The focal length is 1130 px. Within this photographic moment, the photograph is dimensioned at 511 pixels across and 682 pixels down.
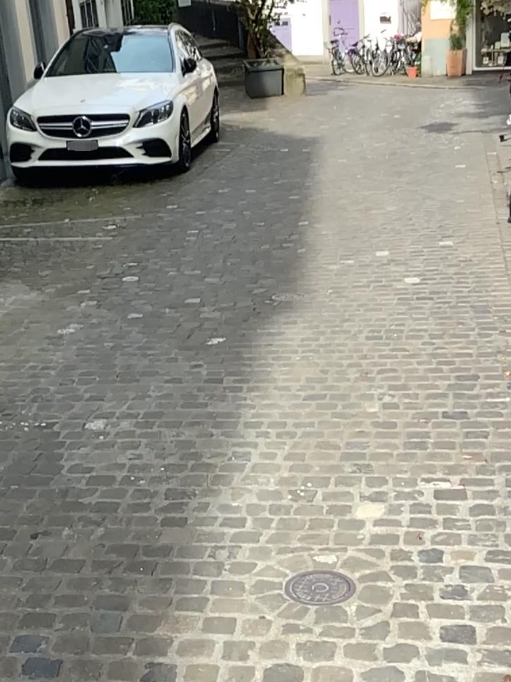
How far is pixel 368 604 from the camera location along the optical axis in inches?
114

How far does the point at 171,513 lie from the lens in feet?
11.3

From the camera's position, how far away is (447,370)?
14.8 feet

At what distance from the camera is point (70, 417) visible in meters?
4.27

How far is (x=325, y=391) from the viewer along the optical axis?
4.40 m

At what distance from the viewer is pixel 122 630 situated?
9.20 ft

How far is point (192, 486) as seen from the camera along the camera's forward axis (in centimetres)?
363

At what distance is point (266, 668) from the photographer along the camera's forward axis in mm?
2627

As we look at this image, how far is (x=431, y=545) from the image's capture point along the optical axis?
3.16 meters
